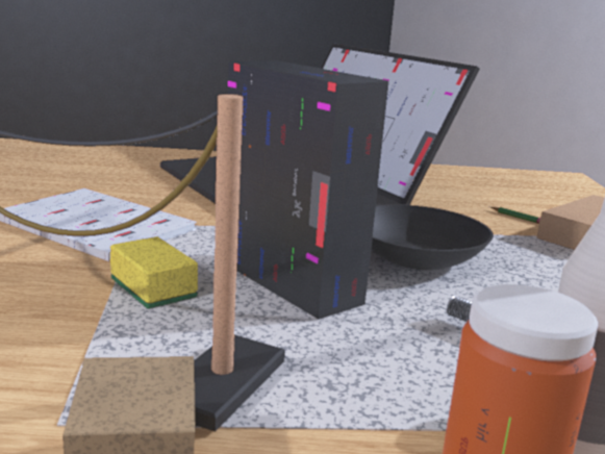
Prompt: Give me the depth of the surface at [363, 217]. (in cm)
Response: 64.3

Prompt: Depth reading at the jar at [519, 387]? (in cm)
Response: 33.7

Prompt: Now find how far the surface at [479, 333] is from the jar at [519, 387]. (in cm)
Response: 3.2

